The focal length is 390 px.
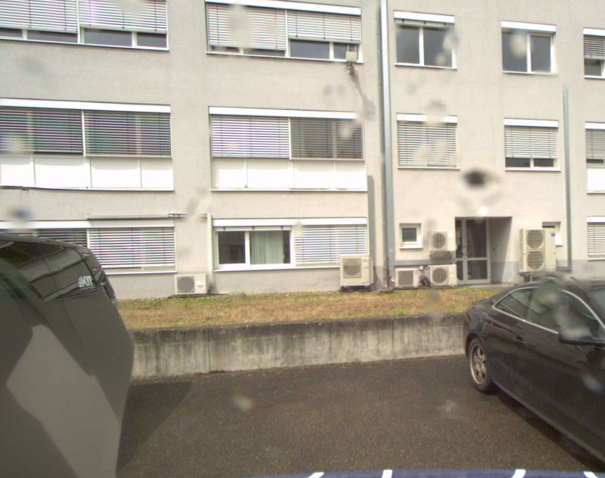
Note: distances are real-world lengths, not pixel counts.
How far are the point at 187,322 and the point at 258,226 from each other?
4.23m

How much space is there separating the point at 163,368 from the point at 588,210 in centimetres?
1248

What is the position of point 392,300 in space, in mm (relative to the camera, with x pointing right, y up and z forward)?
(2410, -1609, 10010)

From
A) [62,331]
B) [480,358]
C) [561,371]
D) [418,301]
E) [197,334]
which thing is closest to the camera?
[561,371]

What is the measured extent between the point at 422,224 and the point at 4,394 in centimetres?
995

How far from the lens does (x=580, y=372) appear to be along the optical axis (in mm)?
2278

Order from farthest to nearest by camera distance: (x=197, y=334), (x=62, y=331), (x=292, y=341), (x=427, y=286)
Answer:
(x=427, y=286) → (x=197, y=334) → (x=292, y=341) → (x=62, y=331)

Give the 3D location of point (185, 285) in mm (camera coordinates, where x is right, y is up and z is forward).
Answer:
(-2904, -1263, 11165)

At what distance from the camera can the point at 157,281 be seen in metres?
11.5

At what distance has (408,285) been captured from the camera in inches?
421

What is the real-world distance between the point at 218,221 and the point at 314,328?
6122 millimetres

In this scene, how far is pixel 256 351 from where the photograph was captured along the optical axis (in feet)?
19.2

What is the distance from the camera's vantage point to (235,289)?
11442 millimetres

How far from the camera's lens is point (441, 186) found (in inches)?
445

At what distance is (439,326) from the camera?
5.89 metres

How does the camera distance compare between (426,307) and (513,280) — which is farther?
(513,280)

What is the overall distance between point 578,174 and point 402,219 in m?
5.94

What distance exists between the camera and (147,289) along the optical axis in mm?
11511

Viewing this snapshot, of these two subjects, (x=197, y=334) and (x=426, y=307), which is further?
(x=426, y=307)

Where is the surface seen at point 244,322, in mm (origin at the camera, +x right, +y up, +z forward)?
(-945, -1496, 7215)

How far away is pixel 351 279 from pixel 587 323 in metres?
8.40

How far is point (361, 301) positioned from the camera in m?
9.97

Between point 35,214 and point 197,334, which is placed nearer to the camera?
point 197,334
